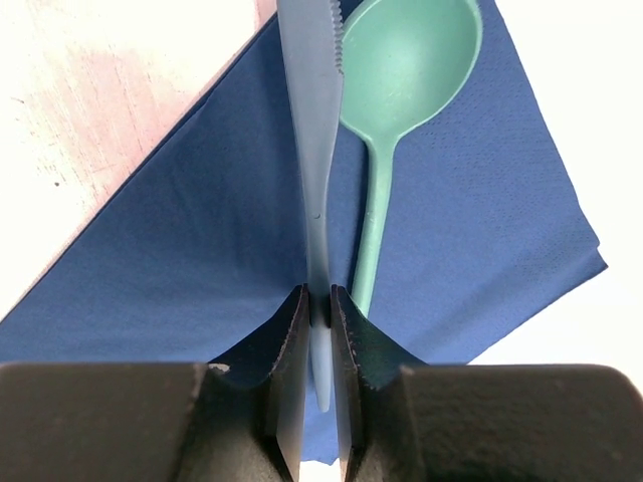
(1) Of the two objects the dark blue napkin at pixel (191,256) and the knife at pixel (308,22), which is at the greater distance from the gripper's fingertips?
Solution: knife
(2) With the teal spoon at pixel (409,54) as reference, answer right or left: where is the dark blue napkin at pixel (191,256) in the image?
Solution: left
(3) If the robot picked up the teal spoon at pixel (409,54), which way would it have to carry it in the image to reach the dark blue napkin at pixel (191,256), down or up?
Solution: down
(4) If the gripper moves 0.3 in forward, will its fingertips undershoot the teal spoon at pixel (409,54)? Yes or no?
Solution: yes
